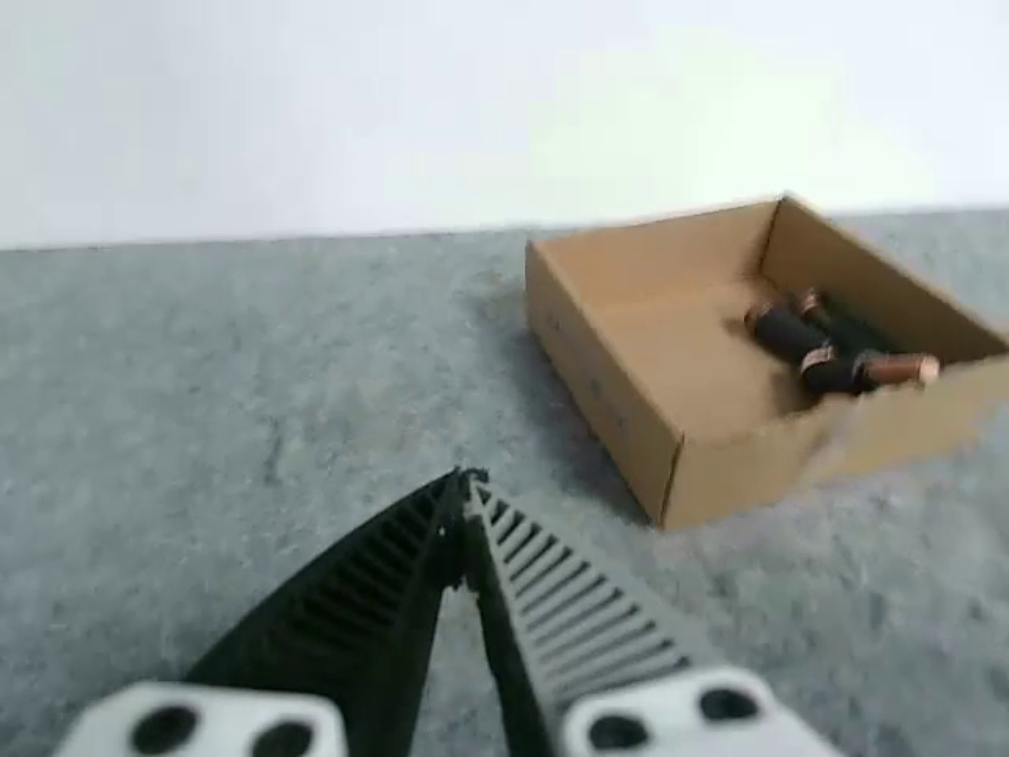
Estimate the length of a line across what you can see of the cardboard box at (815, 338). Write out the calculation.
True span ≈ 16.3 cm
Edges: (572, 392), (963, 307)
Apparent span = √((963 - 572)² + (392 - 307)²) = 400 px
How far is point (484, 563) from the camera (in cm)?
11.0
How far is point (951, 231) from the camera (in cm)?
44.5
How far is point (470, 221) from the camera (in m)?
0.467
